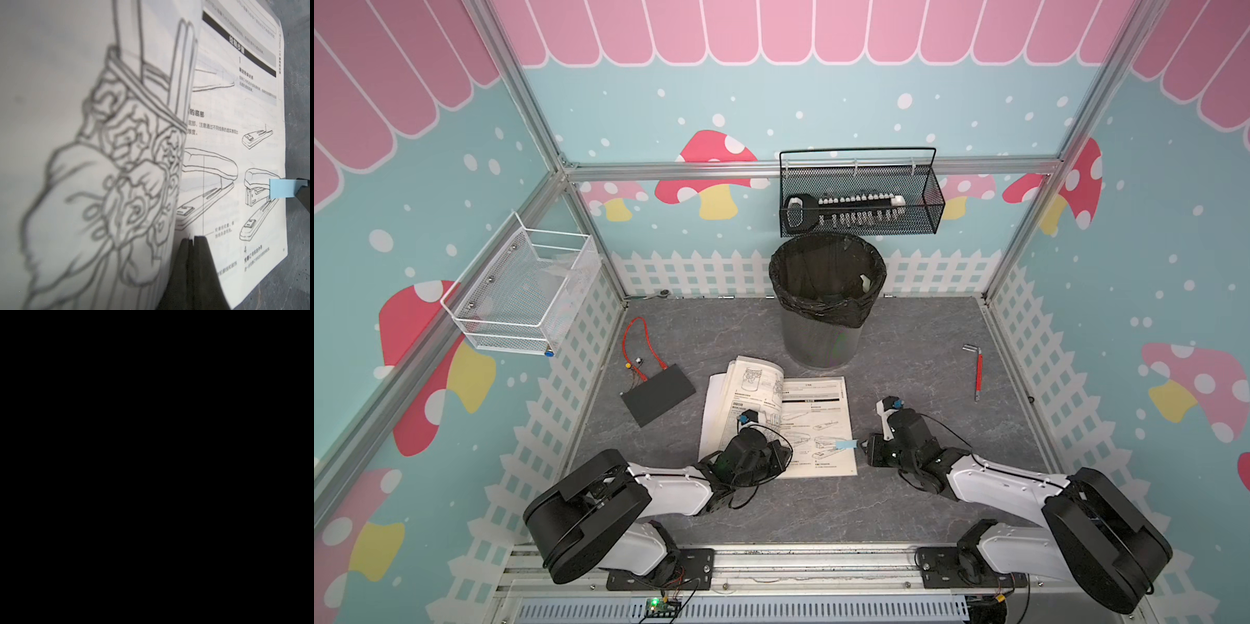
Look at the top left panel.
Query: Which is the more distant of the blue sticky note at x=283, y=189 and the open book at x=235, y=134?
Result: blue sticky note
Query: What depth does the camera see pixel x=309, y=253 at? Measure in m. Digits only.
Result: 0.251
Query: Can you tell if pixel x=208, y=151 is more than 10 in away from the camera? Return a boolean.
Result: False
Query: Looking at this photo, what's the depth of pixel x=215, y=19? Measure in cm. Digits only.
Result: 11.5
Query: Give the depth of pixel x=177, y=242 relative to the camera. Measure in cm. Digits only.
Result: 9.3
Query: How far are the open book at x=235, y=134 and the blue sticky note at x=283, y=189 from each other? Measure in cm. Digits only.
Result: 10.4
